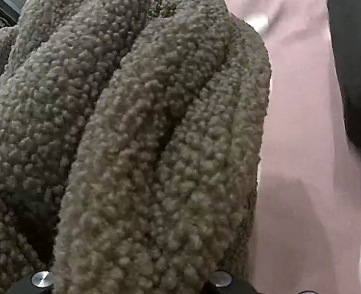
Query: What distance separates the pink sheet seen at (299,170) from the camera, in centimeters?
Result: roughly 28.0 cm
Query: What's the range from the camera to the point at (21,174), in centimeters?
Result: roughly 8.5 cm
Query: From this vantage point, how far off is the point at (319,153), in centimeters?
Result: roughly 27.5 cm
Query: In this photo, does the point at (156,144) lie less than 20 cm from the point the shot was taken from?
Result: yes
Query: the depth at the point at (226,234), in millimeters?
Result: roughly 81 mm
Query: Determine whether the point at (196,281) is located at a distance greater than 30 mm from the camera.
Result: yes
